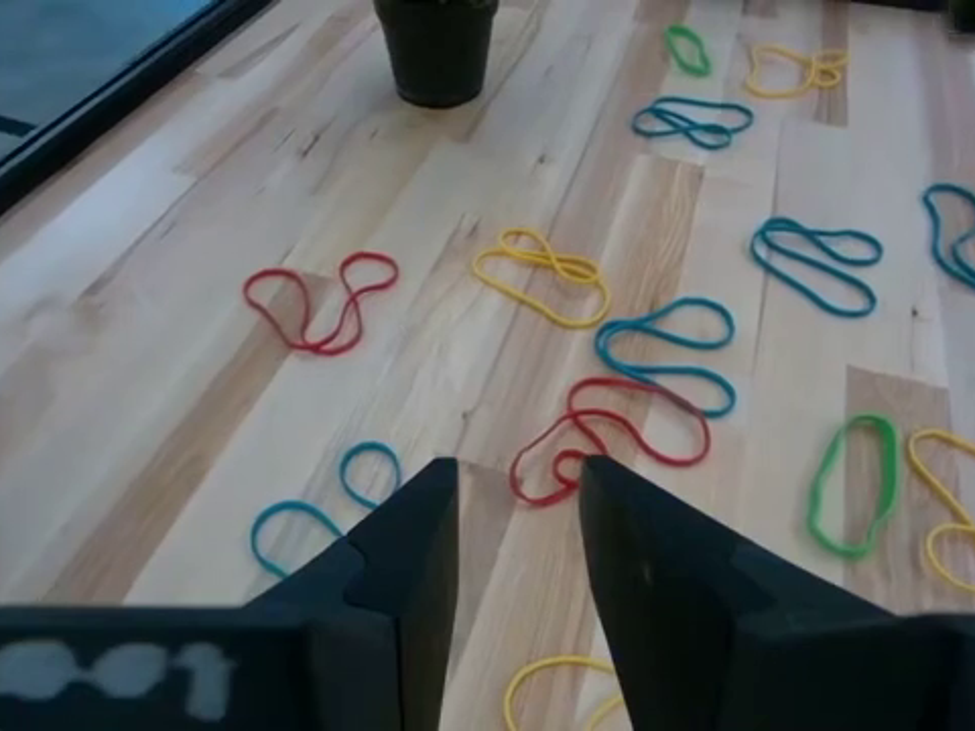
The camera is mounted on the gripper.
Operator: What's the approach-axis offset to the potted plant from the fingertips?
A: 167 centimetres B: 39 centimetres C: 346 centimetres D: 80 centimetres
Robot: B
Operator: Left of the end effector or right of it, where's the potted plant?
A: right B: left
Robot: B
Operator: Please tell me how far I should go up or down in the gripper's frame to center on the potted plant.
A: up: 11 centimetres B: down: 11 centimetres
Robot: A
